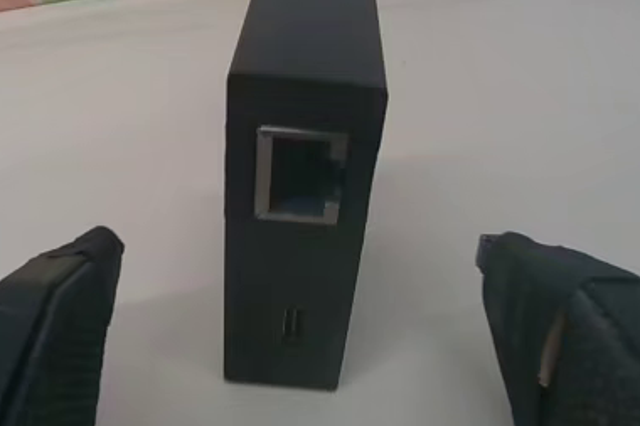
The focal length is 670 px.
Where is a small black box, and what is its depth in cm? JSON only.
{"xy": [305, 110], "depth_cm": 8.0}
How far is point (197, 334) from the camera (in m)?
0.12
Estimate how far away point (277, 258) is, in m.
0.09
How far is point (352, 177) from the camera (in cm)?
8.4
